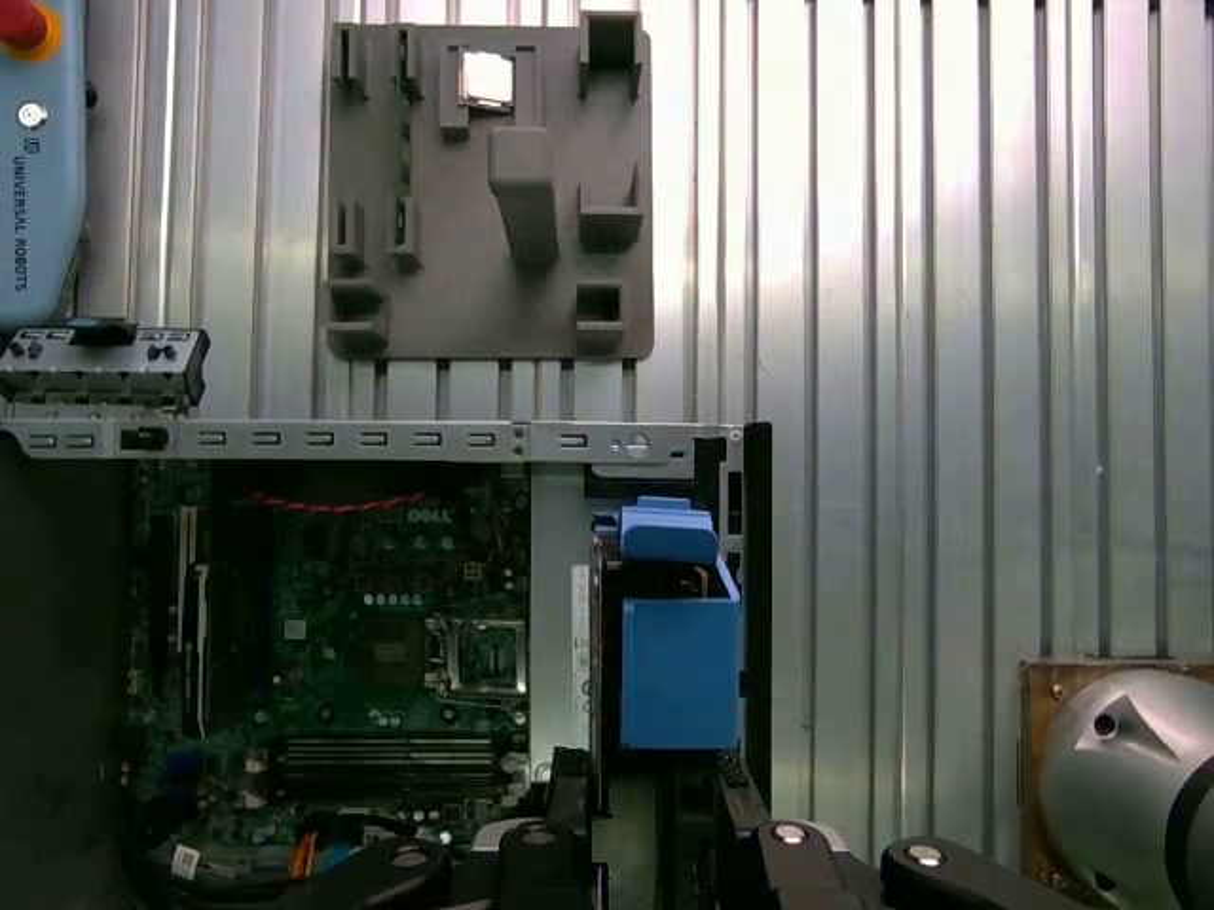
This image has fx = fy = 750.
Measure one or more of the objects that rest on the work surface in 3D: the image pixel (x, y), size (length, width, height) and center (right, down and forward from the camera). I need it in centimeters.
- gray plastic fixture board: [437, 61], [21.4, 20.4, 14.6], [-7.1, -17.1, 41.5] cm

